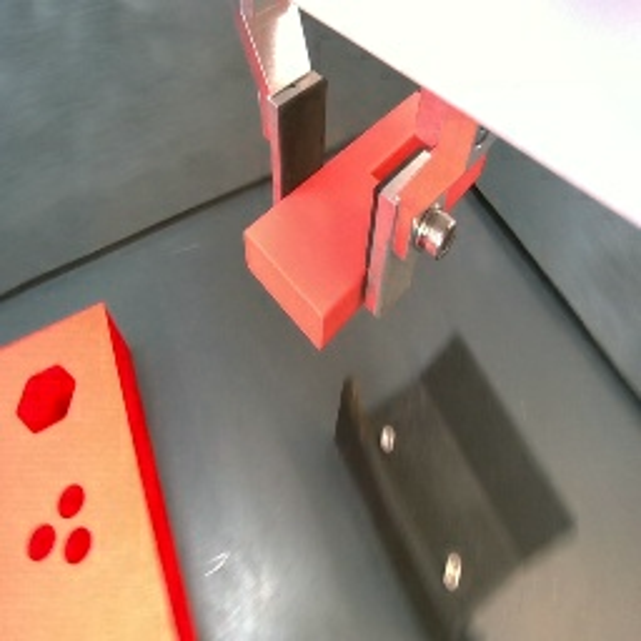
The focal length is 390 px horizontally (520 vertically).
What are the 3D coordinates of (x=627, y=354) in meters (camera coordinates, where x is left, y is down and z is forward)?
(-0.253, 0.019, 0.312)

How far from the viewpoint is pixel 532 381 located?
31.9 centimetres

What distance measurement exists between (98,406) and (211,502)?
0.291 feet

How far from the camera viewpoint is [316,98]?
0.137 metres

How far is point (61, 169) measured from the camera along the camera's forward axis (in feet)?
1.078

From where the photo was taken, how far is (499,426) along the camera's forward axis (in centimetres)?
26.9

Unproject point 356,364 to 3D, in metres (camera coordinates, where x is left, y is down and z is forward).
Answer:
(-0.036, 0.025, 0.321)

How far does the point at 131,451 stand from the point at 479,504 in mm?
232

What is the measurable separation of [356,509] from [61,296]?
282 mm

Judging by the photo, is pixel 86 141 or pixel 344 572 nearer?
pixel 344 572

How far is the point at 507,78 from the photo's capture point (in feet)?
0.221

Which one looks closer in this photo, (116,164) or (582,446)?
(582,446)

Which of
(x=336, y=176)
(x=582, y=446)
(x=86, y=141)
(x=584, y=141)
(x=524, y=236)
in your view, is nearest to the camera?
(x=584, y=141)

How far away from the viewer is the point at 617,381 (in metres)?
0.321

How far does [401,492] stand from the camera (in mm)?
274

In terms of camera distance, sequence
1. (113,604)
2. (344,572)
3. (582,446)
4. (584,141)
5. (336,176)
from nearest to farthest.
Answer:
(584,141) < (336,176) < (113,604) < (344,572) < (582,446)

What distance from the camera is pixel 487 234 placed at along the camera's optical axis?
0.381 metres

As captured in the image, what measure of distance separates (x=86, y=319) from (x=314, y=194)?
0.204m

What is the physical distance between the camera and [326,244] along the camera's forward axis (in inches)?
5.43

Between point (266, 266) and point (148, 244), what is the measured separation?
267 mm

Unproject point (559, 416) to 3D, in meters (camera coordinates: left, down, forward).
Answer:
(-0.195, 0.056, 0.307)

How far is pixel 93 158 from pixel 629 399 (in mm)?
472
